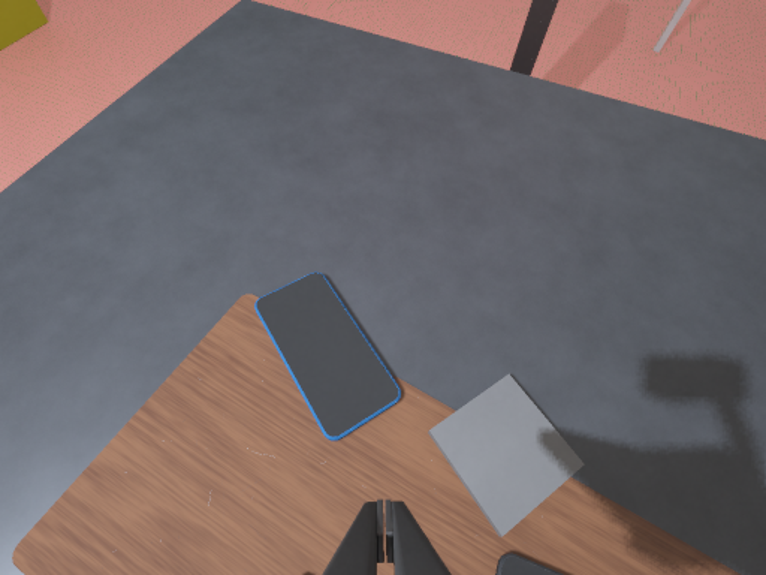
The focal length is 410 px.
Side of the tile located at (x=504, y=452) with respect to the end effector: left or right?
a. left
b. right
b
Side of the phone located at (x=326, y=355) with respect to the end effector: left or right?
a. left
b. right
a
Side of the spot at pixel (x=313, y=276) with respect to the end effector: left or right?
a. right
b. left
b
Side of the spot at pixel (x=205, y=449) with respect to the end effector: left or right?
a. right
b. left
b
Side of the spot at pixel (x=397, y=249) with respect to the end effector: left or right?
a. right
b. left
a
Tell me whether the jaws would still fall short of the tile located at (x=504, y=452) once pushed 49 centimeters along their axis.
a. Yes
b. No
b
